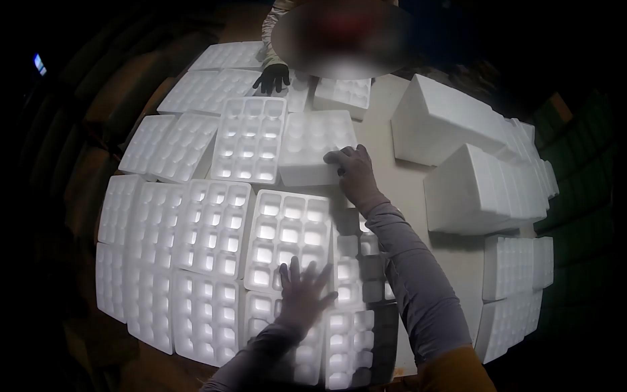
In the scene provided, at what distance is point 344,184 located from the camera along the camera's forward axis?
380 mm

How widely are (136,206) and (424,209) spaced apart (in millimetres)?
898

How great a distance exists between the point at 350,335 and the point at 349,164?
0.383 m

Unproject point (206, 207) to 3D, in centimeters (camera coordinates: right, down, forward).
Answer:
(-27.1, 2.7, 46.9)

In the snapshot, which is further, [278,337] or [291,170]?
[291,170]

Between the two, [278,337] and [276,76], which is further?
[276,76]

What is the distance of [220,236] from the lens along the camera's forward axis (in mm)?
449

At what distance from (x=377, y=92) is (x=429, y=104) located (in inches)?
15.48

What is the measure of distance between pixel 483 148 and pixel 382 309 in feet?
1.667

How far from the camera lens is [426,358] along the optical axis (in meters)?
0.176

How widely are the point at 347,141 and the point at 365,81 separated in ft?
1.137

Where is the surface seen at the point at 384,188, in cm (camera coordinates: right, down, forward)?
(22.4, -2.4, 62.7)

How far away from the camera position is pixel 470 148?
1.321ft

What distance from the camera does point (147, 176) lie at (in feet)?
1.572

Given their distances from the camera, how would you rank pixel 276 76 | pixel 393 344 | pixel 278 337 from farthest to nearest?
pixel 276 76, pixel 393 344, pixel 278 337

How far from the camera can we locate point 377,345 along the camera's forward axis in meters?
0.383

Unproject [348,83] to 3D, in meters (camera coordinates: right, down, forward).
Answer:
(0.122, -0.400, 0.644)

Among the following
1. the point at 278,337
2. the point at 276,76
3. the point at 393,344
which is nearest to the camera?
the point at 278,337

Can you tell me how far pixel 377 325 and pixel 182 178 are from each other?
63.5 cm

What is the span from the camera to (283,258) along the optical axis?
1.624 feet

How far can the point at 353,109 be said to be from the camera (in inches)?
25.25

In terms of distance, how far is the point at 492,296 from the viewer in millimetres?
442

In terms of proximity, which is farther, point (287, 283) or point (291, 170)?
point (291, 170)
